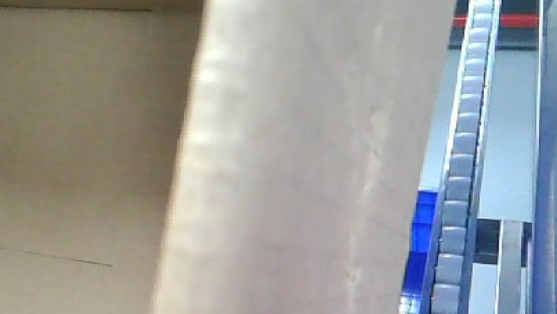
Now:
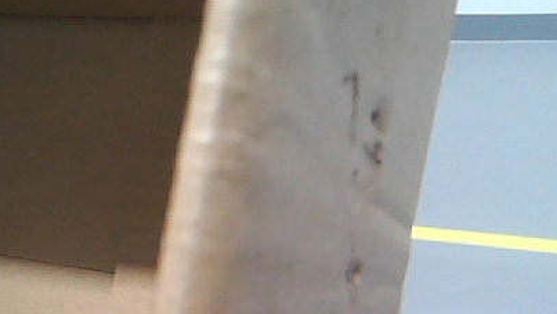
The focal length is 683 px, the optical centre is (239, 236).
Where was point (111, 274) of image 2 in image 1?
[109, 267]
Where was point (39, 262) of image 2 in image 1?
[39, 258]
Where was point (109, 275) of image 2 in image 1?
[108, 268]
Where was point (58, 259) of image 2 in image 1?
[58, 255]
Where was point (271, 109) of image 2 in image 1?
moved
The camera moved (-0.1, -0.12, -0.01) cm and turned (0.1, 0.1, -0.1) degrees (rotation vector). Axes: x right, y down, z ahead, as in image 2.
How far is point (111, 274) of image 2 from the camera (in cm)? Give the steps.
In image 1: (109, 267)
Lens distortion: small
Without the rotation = (109, 267) rotated by (-0.1, -0.1, 0.1) degrees = (108, 268)
Disparity in y = 268 - 274 = -6 px, too small to triangulate
Depth by eye: about 35.3 cm
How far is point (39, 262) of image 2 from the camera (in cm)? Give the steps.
In image 1: (39, 258)
Lens distortion: small
Without the rotation = (39, 258) rotated by (-0.1, -0.1, 0.1) degrees = (38, 259)
Disparity in y = 259 - 262 = -3 px, too small to triangulate
Depth by eye: about 35.4 cm
